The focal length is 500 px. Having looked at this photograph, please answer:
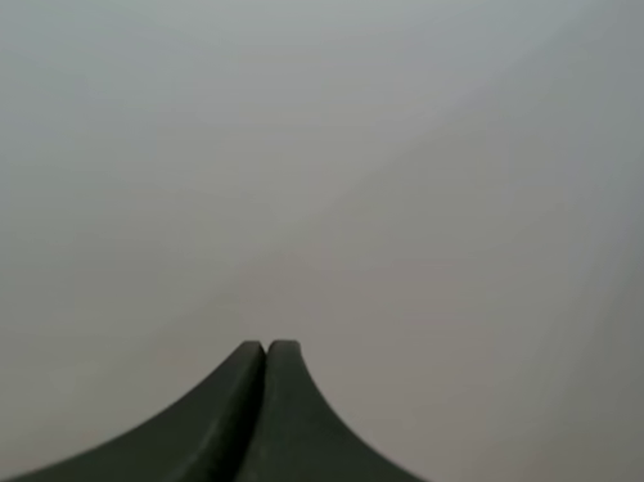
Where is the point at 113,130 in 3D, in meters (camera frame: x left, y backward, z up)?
(0.146, -0.346, 0.077)

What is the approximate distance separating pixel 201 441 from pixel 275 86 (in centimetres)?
31.3

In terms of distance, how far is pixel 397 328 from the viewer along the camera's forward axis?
41.7 centimetres

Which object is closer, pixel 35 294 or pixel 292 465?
pixel 292 465

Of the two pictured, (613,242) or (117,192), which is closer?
(117,192)

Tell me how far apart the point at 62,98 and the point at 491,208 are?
324mm

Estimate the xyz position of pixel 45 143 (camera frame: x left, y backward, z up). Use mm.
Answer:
(193, -344, 68)

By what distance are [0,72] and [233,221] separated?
18.4 centimetres

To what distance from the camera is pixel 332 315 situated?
408 millimetres

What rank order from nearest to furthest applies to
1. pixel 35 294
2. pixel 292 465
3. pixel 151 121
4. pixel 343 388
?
pixel 292 465 → pixel 151 121 → pixel 35 294 → pixel 343 388

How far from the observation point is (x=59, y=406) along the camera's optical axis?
0.413 meters

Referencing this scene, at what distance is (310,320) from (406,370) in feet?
0.322

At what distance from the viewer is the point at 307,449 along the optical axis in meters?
0.066

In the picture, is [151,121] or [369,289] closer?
[151,121]

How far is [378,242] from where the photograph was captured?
0.392 metres

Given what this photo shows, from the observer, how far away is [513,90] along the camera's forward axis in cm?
36.5

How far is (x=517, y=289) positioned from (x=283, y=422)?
0.380 m

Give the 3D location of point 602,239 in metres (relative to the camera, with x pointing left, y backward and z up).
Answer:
(-0.233, -0.410, 0.001)

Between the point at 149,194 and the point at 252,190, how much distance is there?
7.5 centimetres

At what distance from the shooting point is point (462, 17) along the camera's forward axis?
13.62 inches

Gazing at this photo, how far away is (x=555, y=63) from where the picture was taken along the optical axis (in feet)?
1.191

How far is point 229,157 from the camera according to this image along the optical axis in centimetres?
36.0

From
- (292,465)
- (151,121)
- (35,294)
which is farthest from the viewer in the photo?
(35,294)
